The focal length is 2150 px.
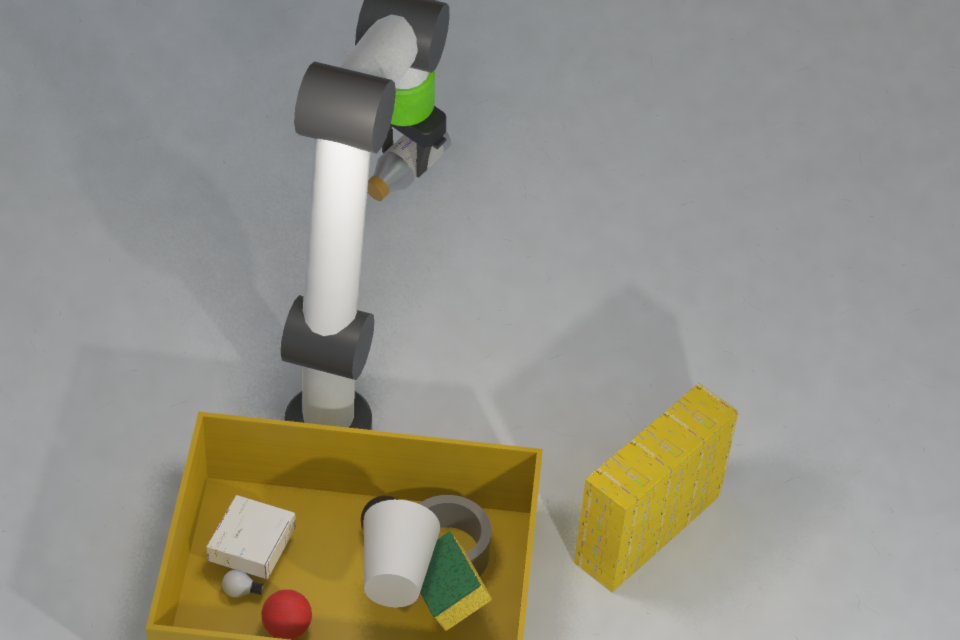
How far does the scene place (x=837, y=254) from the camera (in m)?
2.87

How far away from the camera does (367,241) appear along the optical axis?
2841 mm

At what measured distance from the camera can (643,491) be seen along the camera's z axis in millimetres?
2384

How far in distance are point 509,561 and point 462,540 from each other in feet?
0.20

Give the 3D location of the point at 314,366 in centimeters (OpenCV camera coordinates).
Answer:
(-19.0, 5.4, 247.5)

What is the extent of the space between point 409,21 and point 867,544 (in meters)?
0.82

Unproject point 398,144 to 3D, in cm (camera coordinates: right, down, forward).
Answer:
(-10.0, -21.6, 265.0)

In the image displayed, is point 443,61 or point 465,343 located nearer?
point 465,343

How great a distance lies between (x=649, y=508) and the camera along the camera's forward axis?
2.42 metres

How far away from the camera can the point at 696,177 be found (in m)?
2.95

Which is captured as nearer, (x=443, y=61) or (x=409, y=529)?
(x=409, y=529)

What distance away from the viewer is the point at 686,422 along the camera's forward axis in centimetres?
245.2

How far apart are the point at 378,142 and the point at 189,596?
57.4 cm

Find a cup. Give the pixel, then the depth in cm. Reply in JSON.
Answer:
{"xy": [397, 550], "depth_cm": 233.9}

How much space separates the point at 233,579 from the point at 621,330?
0.63 m

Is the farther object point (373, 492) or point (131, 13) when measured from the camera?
point (131, 13)

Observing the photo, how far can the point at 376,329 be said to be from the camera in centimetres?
274.0

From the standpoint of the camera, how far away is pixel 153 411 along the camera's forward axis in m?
2.63
